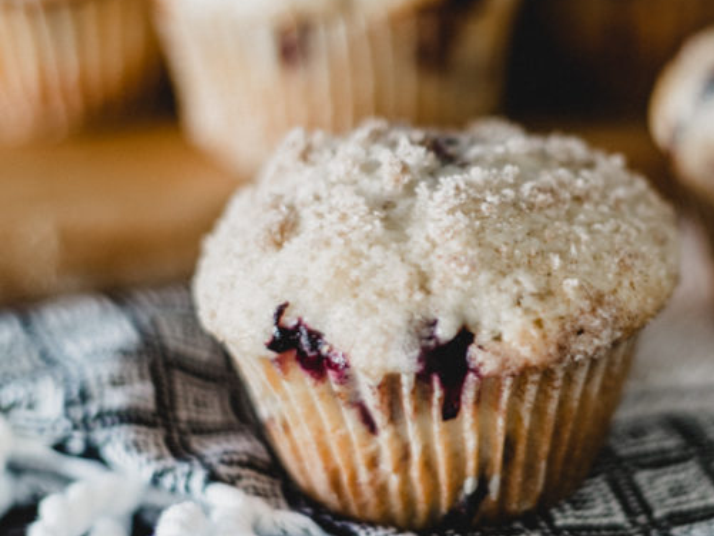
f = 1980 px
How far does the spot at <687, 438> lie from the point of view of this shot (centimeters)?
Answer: 34.9
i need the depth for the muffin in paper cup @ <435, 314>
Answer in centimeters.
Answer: 30.3
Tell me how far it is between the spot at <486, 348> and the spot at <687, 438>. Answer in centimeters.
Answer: 6.2
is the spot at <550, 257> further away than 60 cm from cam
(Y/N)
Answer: N
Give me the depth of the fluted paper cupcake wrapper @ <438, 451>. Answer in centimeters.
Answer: 31.3
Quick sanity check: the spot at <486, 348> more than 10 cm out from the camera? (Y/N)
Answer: Y
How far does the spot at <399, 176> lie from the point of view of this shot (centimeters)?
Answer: 32.2
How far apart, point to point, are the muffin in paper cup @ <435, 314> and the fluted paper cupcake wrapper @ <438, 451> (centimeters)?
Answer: 2.4
